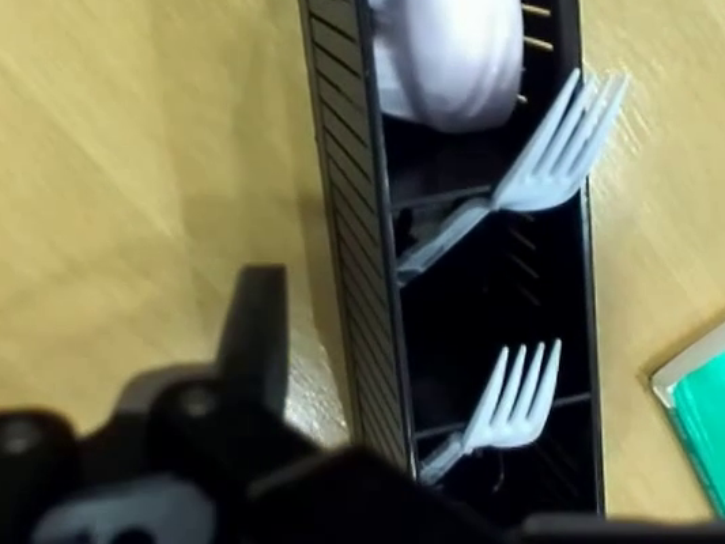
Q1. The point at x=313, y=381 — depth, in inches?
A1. 15.6 inches

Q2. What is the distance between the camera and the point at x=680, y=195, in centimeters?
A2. 42.1 centimeters

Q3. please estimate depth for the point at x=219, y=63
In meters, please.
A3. 0.344 meters

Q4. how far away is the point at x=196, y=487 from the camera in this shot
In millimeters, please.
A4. 109 millimeters

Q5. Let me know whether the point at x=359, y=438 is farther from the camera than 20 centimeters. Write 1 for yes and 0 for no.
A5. 1

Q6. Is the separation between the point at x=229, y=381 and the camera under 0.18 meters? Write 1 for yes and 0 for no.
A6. 1

